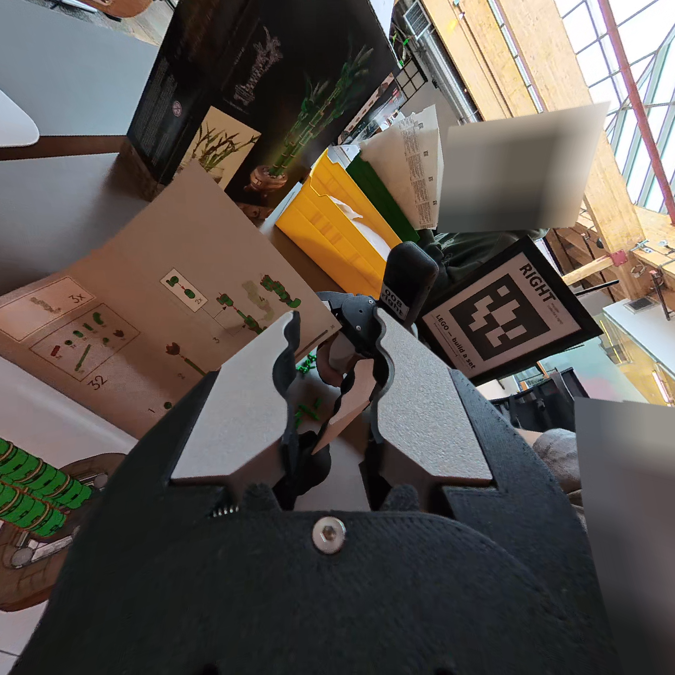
Q: The booklet at (153,317) is how far from the camera?
[A] 23 cm [B] 11 cm [C] 51 cm
A: [A]
Q: From where this photo was taken, how far away is the spot at pixel (293,229)?
[A] 22 cm [B] 47 cm [C] 32 cm [D] 70 cm
A: [B]
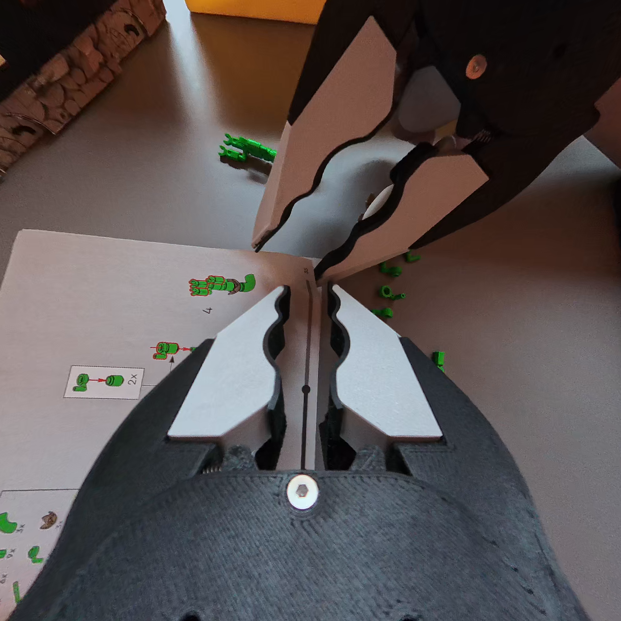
Q: The spot at pixel (568,218) is how far from the camera?
[A] 20 cm [B] 3 cm [C] 11 cm [D] 6 cm
A: [A]
Q: From where this photo was taken, how far away is the small green assembly at (248,149)?
[A] 17 cm [B] 3 cm [C] 10 cm [D] 5 cm
A: [A]
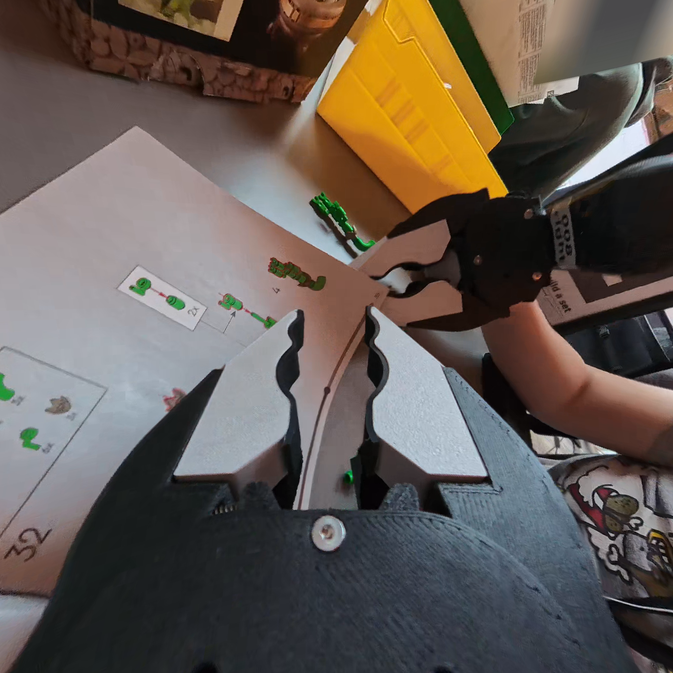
Q: The stone-patterned set box at (163,62) is how far from the camera?
[A] 17 cm [B] 34 cm [C] 8 cm
A: [A]
Q: From where this photo was taken, how far away is the built green stem at (340,222)?
[A] 25 cm [B] 14 cm
A: [A]
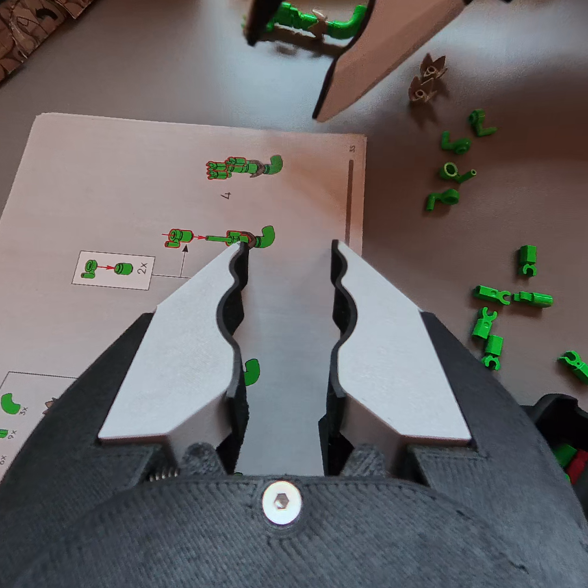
Q: The open instruction booklet at (79,307) is how far from the camera?
[A] 10 cm [B] 15 cm
A: [B]
Q: From where this photo was taken, how far away is the partly built green stem at (313,22)?
[A] 17 cm [B] 57 cm [C] 31 cm [D] 104 cm
A: [A]
